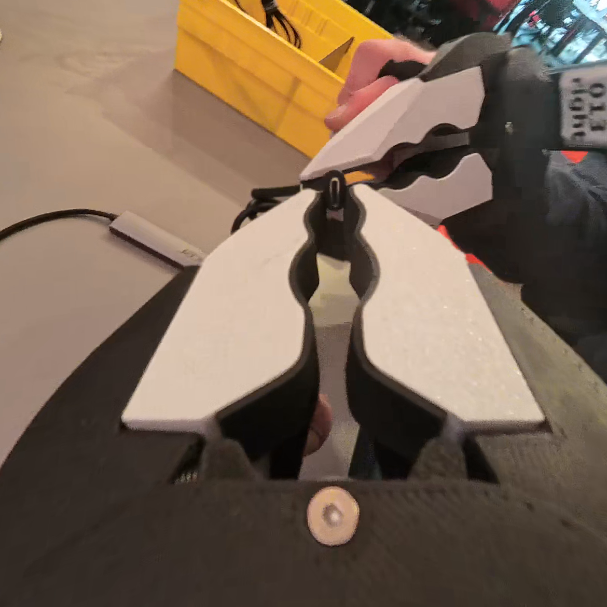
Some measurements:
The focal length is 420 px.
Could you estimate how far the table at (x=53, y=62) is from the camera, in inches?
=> 14.5
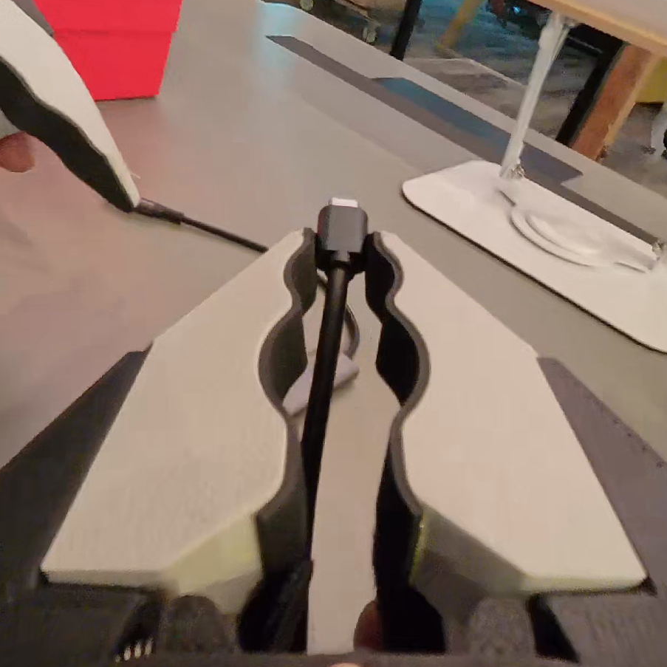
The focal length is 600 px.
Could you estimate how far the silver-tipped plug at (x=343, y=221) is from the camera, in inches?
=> 5.6
